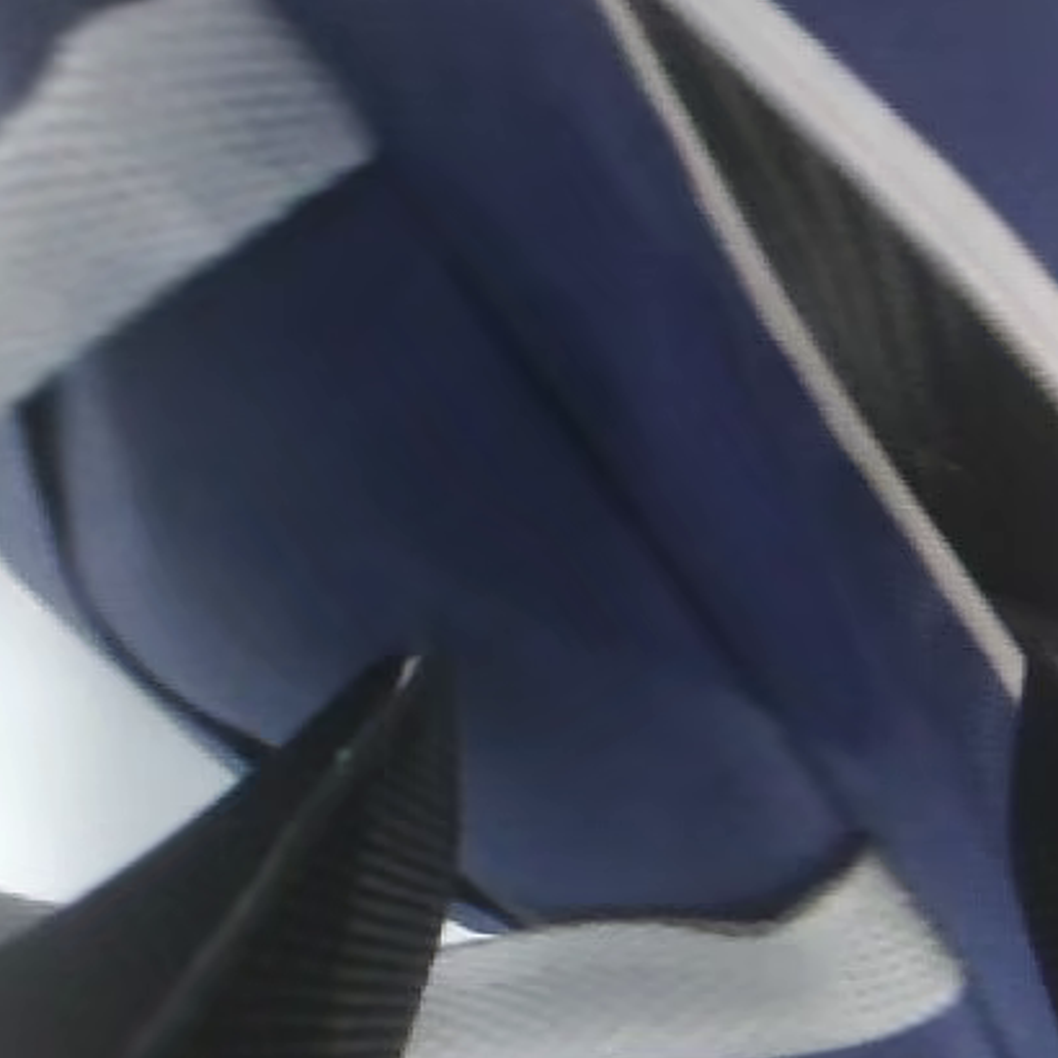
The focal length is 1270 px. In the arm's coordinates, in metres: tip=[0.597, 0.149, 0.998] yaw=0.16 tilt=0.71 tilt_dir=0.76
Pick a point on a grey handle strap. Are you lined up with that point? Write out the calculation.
Grey handle strap: at (692, 976)
Spot straight below the gripper: (230, 565)
Gap right in the image ≈ 0.006 m
Gap up in the image ≈ -0.028 m
Image right, in the arm's axes = (cos(yaw), sin(yaw)) = (cos(0.16), sin(0.16)) = (0.987, 0.159)
Image up, in the arm's axes = (-sin(yaw), cos(yaw)) = (-0.159, 0.987)
Move = gap right × image right + gap up × image up = 0.006 × (0.987, 0.159) + (-0.028) × (-0.159, 0.987) = (0.010, -0.027) m
Goal = tip + move = (0.597, 0.149) + (0.010, -0.027) = (0.607, 0.122) m
Length of the move = √(0.010² + (-0.027)²) = 0.029 m
Lined up (within 0.02 m)? 0.029 ≥ 0.02, so no
